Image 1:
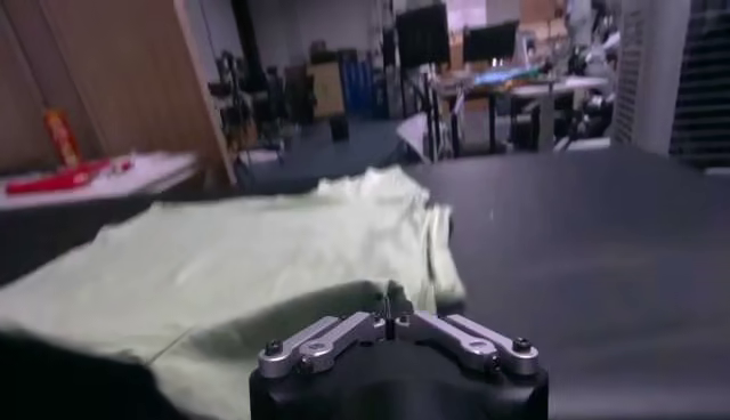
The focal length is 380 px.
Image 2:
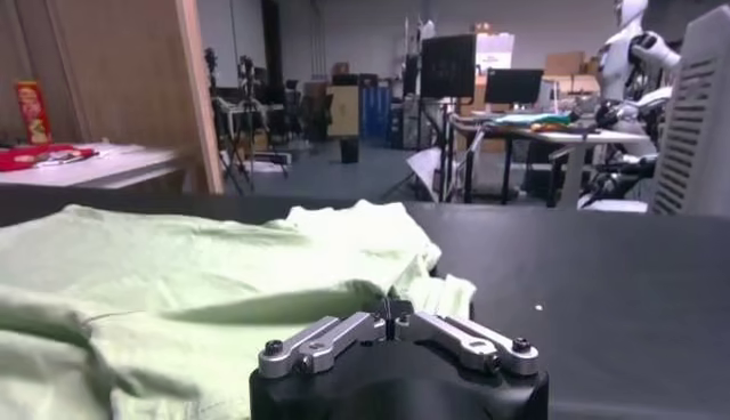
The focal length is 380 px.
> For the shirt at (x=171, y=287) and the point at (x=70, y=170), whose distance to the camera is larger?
The point at (x=70, y=170).
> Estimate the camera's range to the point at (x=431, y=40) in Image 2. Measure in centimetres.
It's about 208 cm away.
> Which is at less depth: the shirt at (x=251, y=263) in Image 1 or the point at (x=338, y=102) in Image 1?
It's the shirt at (x=251, y=263) in Image 1.
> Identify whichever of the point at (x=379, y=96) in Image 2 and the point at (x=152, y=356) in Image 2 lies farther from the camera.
That would be the point at (x=379, y=96) in Image 2.
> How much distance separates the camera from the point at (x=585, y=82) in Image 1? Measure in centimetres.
The depth is 149 cm.
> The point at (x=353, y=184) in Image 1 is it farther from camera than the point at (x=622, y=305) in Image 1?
yes
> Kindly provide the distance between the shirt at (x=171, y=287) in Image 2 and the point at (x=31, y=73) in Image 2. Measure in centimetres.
Close to 203 cm.
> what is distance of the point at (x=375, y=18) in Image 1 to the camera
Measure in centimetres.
712 cm from the camera.
